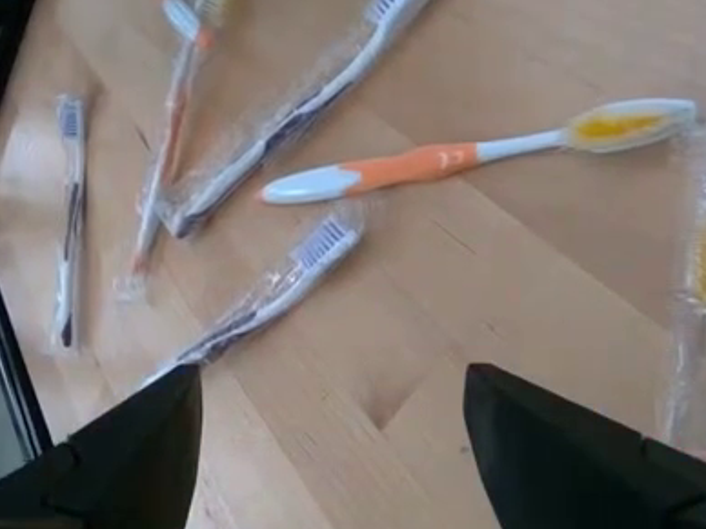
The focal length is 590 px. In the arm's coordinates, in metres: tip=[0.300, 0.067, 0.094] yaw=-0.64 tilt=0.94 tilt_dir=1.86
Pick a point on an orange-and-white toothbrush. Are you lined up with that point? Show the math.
Orange-and-white toothbrush: at (625, 124)
Where the gripper would land if it went straight down: (574, 386)
Error right in the image ≈ 0.024 m
Error up in the image ≈ 0.074 m
Image right, in the arm's axes = (cos(yaw), sin(yaw)) = (cos(-0.64), sin(-0.64)) = (0.802, -0.597)
Image up, in the arm's axes = (-sin(yaw), cos(yaw)) = (0.597, 0.802)
Move = error right × image right + error up × image up = 0.024 × (0.802, -0.597) + 0.074 × (0.597, 0.802) = (0.063, 0.045) m
Target = tip + move = (0.300, 0.067) + (0.063, 0.045) = (0.363, 0.112) m
Distance to move = √(0.063² + 0.045²) = 0.077 m
Lined up (within 0.02 m)? 0.077 ≥ 0.02, so no
